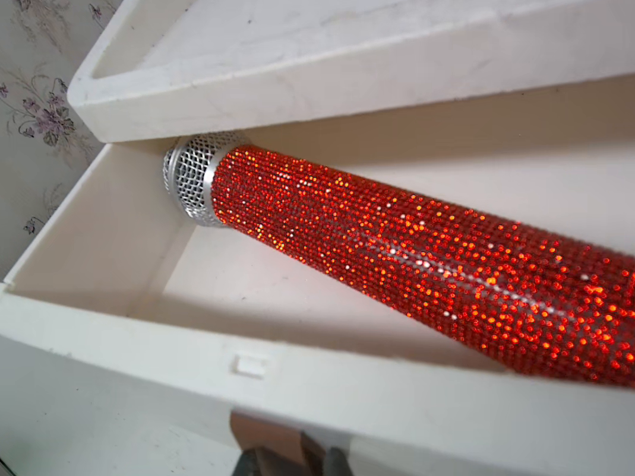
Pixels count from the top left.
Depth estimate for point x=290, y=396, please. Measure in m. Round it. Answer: 0.08 m
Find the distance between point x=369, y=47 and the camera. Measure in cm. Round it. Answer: 11 cm
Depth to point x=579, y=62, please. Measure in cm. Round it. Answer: 10 cm
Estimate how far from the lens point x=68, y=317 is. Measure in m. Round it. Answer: 0.12 m
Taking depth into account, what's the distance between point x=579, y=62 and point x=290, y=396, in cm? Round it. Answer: 10 cm
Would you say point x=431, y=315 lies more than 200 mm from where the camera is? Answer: nope
